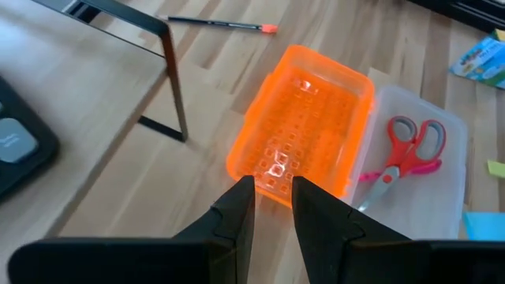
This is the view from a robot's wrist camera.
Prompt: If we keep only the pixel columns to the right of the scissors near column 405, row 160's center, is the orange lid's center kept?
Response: No

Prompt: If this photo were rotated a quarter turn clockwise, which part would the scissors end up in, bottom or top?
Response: Bottom

